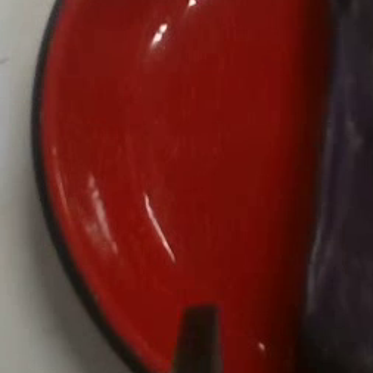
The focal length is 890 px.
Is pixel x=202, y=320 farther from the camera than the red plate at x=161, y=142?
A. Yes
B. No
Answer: B
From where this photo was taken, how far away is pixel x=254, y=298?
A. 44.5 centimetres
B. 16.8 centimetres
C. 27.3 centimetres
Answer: C
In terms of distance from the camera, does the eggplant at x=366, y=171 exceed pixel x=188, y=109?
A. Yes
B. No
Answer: B
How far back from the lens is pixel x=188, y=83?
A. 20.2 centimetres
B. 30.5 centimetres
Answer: B
